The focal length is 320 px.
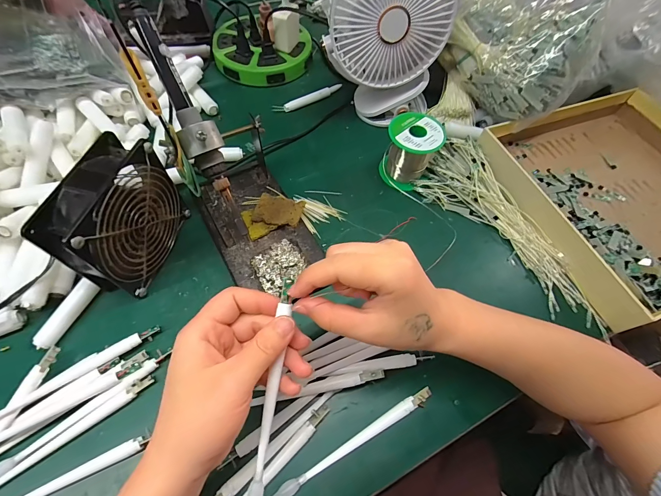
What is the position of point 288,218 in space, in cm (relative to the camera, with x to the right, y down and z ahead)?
(-4.9, -3.4, 36.8)

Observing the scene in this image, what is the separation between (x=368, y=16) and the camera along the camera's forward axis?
38.4 centimetres

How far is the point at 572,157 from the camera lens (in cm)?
48.9

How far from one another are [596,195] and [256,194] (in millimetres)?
463

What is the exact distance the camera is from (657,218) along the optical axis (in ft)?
1.64

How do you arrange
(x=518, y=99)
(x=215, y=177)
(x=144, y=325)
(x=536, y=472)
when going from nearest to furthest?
(x=215, y=177) → (x=144, y=325) → (x=518, y=99) → (x=536, y=472)

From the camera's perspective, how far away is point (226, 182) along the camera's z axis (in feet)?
0.88

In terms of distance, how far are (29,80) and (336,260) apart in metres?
0.43

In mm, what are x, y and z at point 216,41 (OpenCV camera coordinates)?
(-194, -352, 543)

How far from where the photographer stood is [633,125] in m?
0.53

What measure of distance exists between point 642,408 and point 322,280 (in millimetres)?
269

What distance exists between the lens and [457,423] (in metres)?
0.30

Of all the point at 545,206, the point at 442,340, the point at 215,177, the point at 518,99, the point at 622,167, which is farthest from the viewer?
the point at 622,167

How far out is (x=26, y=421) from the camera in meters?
0.28

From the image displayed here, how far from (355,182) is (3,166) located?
1.369ft

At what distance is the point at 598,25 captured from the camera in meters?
0.40

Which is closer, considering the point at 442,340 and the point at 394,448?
the point at 442,340

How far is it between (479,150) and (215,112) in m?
0.39

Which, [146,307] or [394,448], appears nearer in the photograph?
[394,448]

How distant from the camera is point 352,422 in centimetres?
29.4

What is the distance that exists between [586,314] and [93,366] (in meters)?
0.51

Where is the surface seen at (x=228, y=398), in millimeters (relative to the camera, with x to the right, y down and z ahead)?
(-60, 88, 186)

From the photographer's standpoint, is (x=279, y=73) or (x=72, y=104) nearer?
(x=72, y=104)
